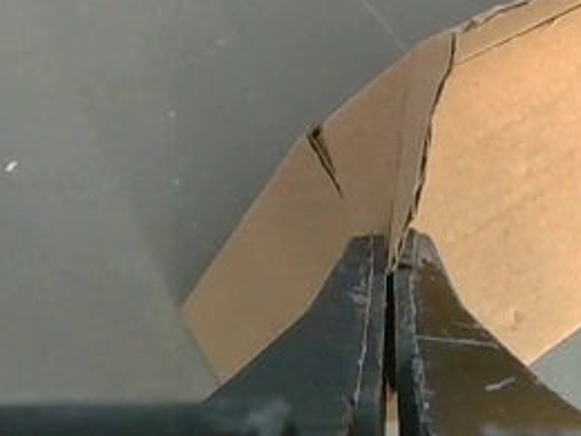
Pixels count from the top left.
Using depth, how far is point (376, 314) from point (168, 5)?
28.5 centimeters
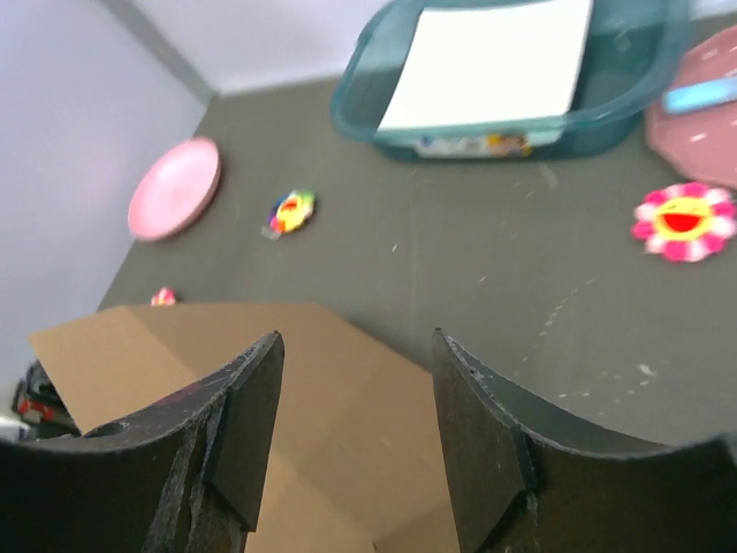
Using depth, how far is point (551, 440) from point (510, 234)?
41.4 centimeters
